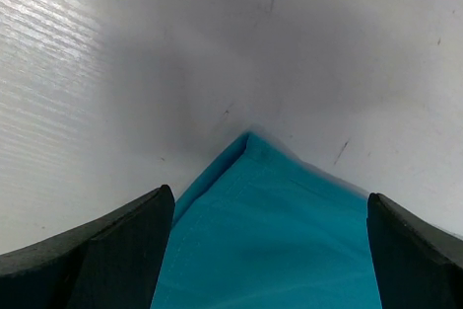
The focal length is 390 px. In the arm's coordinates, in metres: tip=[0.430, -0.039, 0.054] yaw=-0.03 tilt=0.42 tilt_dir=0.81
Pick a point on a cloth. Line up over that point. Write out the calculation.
Cloth: pixel (267, 301)
Spot straight below the gripper: (247, 145)
Error right in the image ≈ 0.008 m
Error up in the image ≈ -0.127 m
Image right, in the arm's axes = (cos(yaw), sin(yaw)) = (cos(-0.03), sin(-0.03)) = (1.000, -0.030)
Image up, in the arm's axes = (-sin(yaw), cos(yaw)) = (0.030, 1.000)
Move = error right × image right + error up × image up = 0.008 × (1.000, -0.030) + (-0.127) × (0.030, 1.000) = (0.004, -0.127) m
New position = tip + move = (0.430, -0.039) + (0.004, -0.127) = (0.434, -0.166) m
Length of the move = √(0.004² + (-0.127)²) = 0.127 m
Lined up to begin with (within 0.02 m)? 0.127 ≥ 0.02, so no
